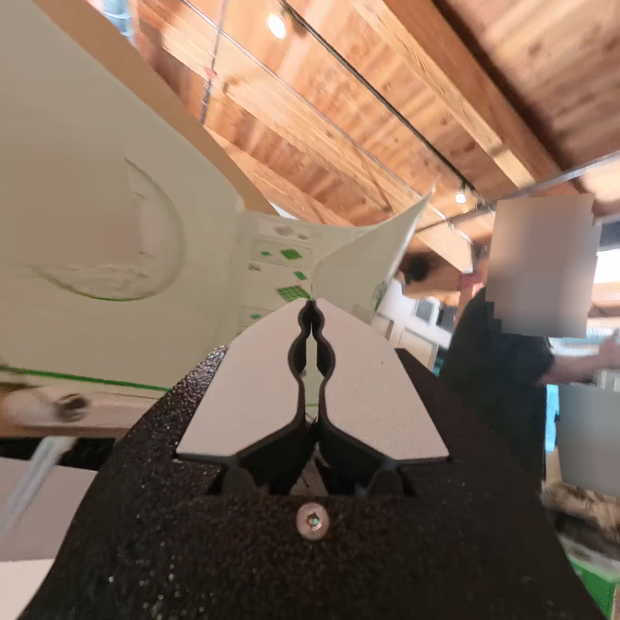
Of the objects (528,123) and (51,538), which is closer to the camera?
(51,538)

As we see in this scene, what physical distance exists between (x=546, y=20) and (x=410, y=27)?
85.3 cm

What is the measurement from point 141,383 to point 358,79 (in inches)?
125.17

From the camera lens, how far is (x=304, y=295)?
0.954 ft

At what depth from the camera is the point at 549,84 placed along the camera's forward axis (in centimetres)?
215.3

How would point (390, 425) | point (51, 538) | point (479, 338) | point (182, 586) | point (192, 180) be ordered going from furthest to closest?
1. point (479, 338)
2. point (51, 538)
3. point (192, 180)
4. point (390, 425)
5. point (182, 586)

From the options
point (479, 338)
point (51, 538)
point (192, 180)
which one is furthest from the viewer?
point (479, 338)

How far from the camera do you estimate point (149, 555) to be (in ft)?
0.142

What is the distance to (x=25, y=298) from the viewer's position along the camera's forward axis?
0.122 m

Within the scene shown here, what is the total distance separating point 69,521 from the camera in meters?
0.279

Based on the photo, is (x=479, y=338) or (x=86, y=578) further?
(x=479, y=338)

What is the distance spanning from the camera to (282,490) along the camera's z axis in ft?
1.049

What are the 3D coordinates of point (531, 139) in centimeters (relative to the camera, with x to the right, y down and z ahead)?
(184.3, -140.0, 245.1)

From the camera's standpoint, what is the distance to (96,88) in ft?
0.530

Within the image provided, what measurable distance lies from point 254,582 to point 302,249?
0.282 m

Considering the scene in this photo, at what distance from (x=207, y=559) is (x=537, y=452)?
112.3 cm

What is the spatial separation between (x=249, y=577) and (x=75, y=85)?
222 millimetres

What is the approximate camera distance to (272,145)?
11.848 feet

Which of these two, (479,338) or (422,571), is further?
(479,338)

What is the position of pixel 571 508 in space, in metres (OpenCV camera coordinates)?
(1.853, 1.414, 1.969)

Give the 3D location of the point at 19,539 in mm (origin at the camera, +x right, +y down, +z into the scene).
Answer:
(-252, 200, 239)

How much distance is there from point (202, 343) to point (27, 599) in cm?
21.6

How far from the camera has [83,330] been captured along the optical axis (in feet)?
0.450
